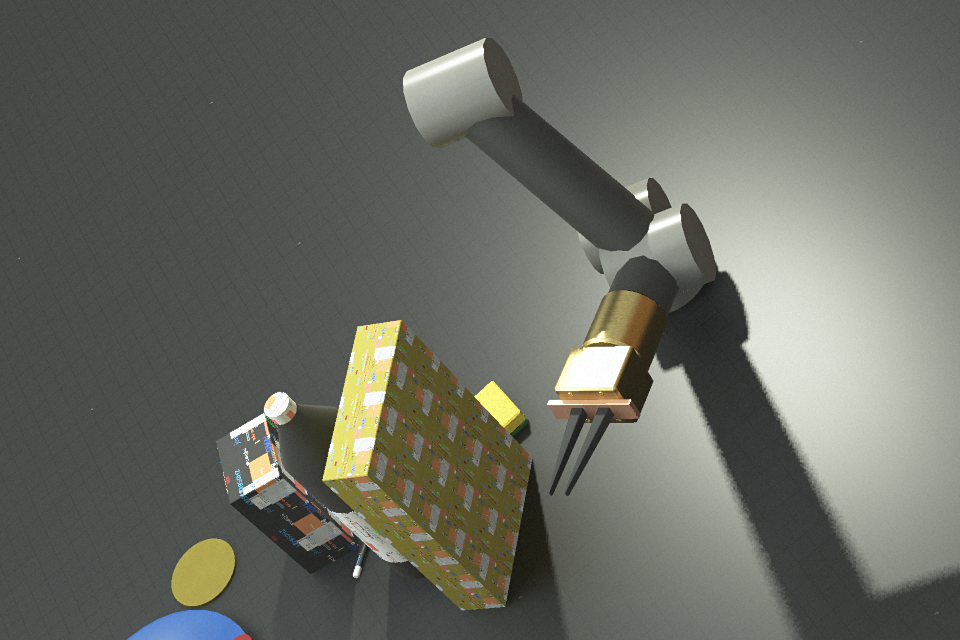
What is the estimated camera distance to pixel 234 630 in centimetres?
294.1

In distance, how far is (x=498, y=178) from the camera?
3.158 meters

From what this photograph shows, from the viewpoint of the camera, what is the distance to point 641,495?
9.133 feet

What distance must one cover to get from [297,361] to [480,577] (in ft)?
1.683

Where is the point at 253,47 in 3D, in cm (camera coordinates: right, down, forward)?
(-31.0, -37.3, 353.5)

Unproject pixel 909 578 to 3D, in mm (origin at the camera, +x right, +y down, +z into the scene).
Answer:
(426, 256, 2562)

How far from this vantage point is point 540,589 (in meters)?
2.782

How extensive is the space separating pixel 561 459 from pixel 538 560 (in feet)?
1.401

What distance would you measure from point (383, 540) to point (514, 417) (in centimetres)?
21.6

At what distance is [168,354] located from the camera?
129.17 inches

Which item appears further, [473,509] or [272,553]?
[272,553]

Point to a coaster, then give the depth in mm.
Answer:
[204,573], 3036 mm

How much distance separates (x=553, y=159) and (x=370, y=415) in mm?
338

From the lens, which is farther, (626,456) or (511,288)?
(511,288)

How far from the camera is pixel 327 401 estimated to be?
3.095 meters

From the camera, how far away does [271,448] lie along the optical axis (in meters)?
2.853

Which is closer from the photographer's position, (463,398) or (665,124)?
(463,398)

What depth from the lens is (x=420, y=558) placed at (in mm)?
2726
